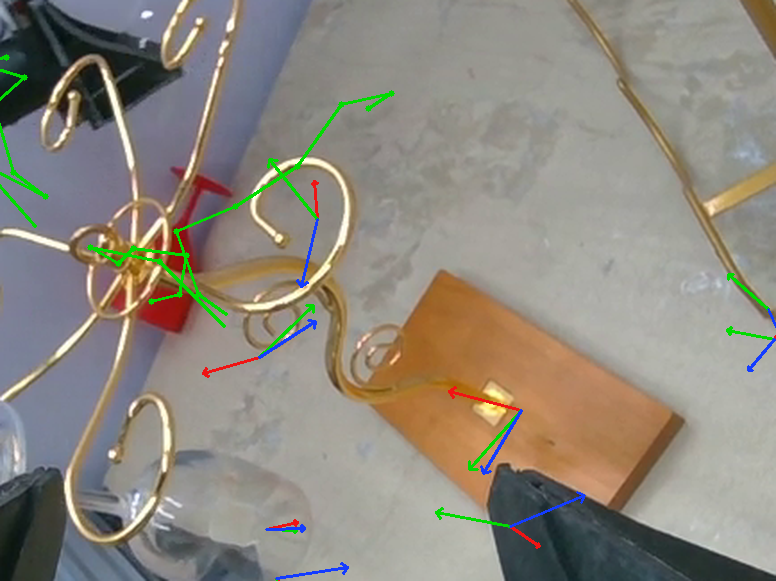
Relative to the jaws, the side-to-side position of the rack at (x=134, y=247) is 6 cm to the left.
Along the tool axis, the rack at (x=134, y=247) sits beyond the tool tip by 17 cm.
